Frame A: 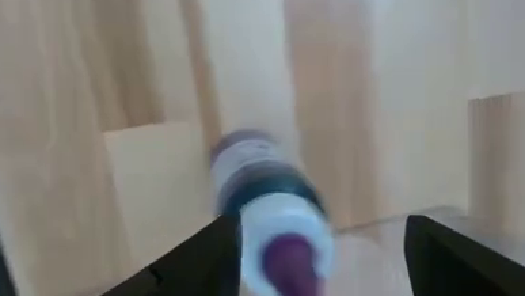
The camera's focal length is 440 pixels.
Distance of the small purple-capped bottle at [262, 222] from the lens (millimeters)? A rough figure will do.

116

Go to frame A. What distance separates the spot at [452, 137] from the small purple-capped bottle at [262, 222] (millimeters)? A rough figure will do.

148

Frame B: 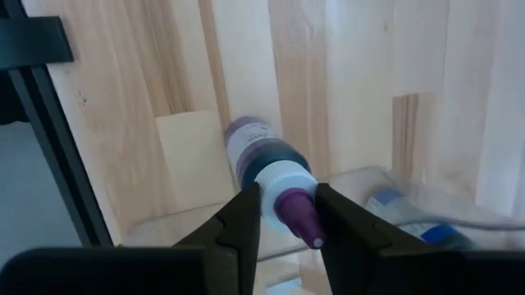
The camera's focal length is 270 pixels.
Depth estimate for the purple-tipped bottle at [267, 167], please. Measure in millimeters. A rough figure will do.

110

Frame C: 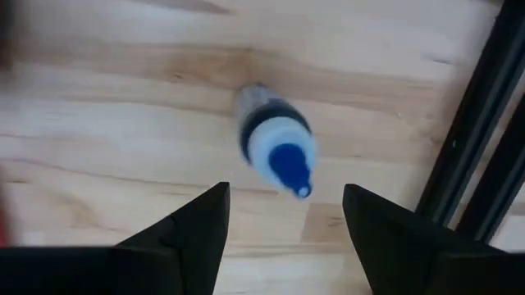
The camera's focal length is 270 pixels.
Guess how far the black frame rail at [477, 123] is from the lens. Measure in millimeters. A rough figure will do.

217

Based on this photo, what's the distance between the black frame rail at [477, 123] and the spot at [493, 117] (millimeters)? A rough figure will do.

13

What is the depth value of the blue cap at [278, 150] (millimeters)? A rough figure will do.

106

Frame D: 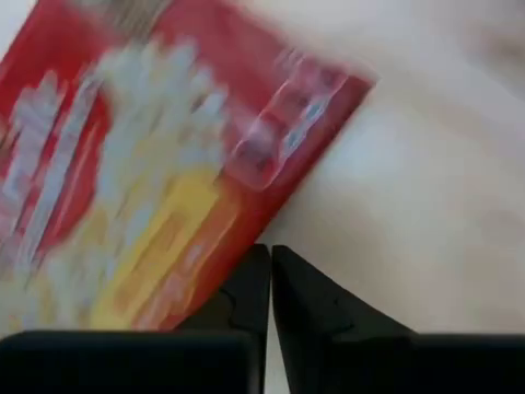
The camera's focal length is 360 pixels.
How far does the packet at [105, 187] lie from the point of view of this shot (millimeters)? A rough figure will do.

103

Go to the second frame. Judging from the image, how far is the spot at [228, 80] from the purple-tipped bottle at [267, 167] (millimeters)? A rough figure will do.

95

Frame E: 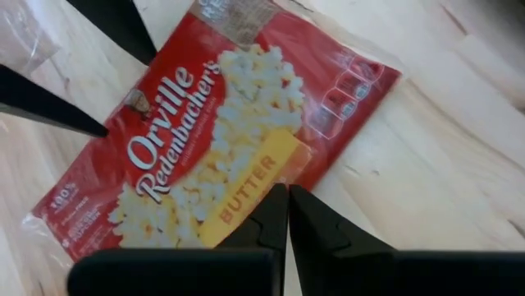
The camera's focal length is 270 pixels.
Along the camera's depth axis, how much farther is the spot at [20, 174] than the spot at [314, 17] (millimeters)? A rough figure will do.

28

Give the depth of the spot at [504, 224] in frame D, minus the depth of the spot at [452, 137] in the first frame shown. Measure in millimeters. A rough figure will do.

-117

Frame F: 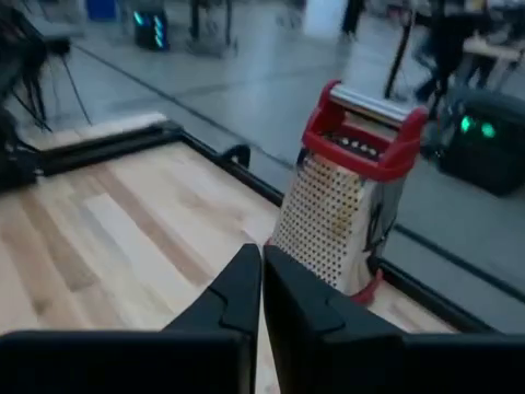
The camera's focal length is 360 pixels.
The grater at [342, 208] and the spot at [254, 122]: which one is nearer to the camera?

grater at [342, 208]

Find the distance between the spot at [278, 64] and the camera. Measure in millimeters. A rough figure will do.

3826

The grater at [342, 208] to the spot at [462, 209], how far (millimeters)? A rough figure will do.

2227

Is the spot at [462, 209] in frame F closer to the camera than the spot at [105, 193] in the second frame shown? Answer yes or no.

no

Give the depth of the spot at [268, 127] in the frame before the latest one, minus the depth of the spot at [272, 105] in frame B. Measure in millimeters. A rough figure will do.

-81

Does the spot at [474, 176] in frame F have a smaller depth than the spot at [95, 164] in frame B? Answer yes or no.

no

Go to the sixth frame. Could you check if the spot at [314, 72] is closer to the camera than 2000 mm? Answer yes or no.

no

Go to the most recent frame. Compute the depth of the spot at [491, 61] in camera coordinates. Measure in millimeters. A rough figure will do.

2746

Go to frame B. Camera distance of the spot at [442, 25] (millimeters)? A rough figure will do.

197

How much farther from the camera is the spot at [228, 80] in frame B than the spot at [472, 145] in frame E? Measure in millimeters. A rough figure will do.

69

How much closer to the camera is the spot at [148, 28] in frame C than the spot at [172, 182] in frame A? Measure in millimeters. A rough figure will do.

35

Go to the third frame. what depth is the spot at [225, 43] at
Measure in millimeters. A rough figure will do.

183

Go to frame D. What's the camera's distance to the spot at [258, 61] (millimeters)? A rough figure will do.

100

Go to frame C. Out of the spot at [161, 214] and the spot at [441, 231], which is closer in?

spot at [441, 231]

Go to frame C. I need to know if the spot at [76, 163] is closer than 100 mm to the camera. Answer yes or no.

no

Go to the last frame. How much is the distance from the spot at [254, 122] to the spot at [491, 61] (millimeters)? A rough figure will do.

1786

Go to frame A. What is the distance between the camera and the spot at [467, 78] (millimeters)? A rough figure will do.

217

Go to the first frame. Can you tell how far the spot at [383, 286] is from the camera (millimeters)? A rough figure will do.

237

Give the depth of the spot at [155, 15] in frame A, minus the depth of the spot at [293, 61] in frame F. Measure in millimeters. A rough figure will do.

-3810

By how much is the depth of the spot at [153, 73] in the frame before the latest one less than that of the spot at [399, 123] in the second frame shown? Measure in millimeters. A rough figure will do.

93

